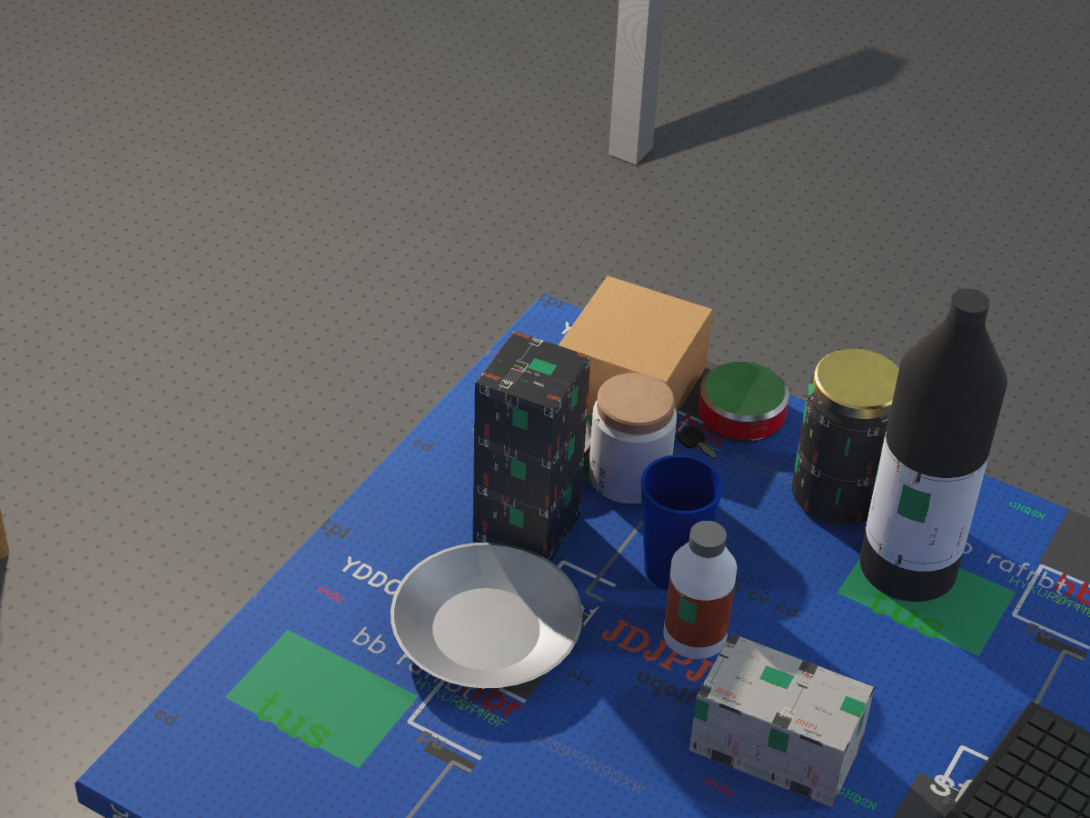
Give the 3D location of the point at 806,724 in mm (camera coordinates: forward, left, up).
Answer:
(1571, -206, -248)

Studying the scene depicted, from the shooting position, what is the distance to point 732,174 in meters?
3.445

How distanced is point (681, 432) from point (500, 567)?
0.255 metres

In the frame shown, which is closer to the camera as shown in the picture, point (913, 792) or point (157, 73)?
point (913, 792)

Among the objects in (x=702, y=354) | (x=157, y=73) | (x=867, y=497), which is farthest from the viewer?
(x=157, y=73)

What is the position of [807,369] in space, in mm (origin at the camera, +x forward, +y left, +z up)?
(3081, -405, 61)

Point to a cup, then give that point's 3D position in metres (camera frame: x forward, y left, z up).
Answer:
(662, 503), at (1.762, -0.104, -0.083)

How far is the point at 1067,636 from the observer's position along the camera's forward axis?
174.4cm

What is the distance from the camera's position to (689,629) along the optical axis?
1.687 metres

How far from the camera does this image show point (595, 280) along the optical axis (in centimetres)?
322.1

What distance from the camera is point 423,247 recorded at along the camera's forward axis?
3.267 meters

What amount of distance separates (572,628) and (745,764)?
0.629 feet

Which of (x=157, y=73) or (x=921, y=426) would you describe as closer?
(x=921, y=426)

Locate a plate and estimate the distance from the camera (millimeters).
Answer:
(486, 615), 1733 millimeters

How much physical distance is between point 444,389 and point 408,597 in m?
1.309

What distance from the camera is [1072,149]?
353.3 centimetres

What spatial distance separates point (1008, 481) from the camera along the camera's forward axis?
9.570 feet

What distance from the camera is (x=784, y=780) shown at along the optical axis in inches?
63.28

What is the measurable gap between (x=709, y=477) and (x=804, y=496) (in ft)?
0.448
